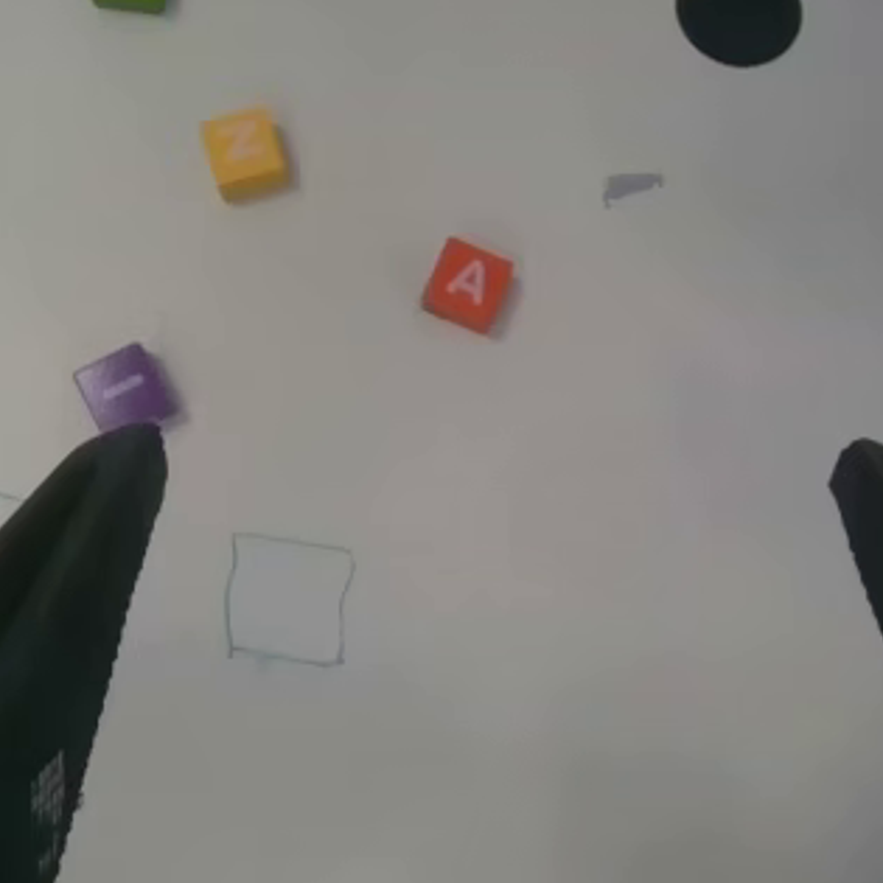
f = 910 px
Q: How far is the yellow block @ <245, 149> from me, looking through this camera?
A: I'd say 38 cm.
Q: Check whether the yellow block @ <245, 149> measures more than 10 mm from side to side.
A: yes
